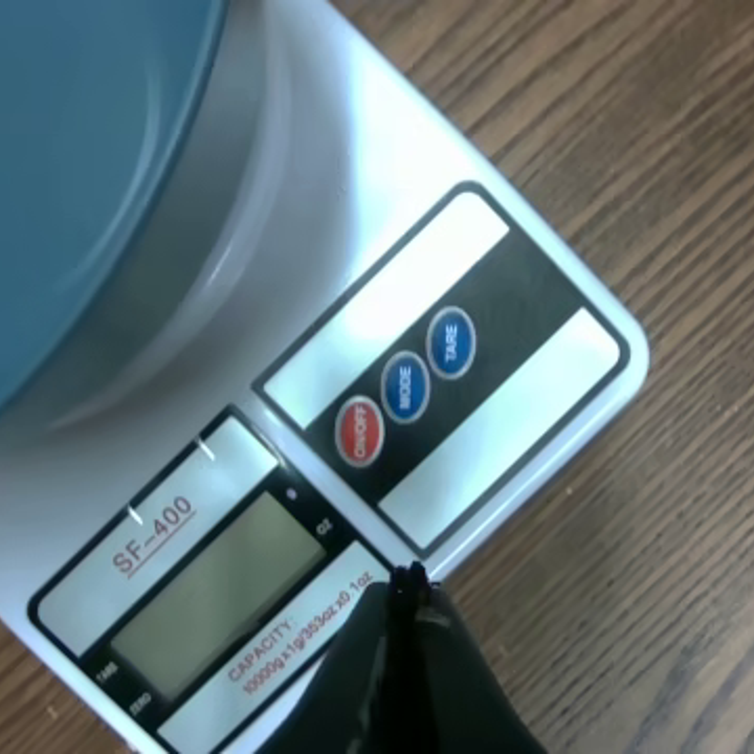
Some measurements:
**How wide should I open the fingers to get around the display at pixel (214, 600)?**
Just about 0.021 meters.

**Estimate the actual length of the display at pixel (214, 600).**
Estimated 0.051 meters.

